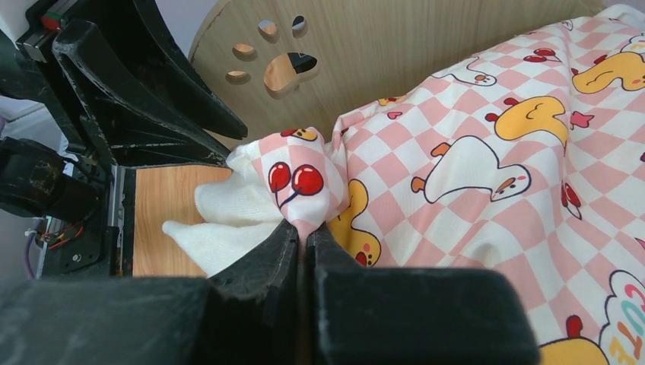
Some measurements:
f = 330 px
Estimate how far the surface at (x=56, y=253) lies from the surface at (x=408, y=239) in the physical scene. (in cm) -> approximately 55.6 cm
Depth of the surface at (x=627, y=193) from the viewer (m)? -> approximately 0.174 m
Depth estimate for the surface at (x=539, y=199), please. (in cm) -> approximately 14.9 cm
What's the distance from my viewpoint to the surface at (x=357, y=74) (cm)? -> approximately 29.5 cm
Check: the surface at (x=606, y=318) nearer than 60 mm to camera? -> no
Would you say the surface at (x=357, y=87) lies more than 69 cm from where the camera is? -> no
